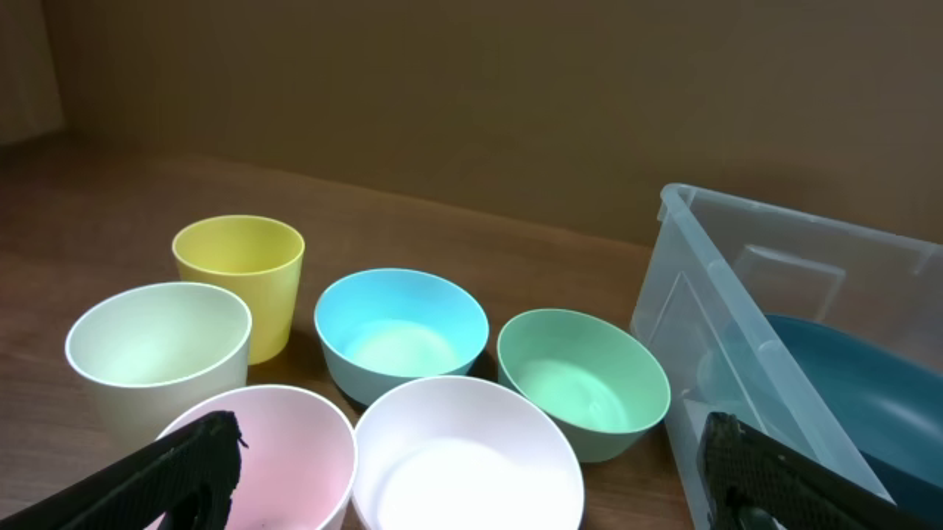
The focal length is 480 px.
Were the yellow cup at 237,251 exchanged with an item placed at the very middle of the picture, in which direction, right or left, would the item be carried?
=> left
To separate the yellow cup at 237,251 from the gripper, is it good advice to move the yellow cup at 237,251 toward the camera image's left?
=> yes
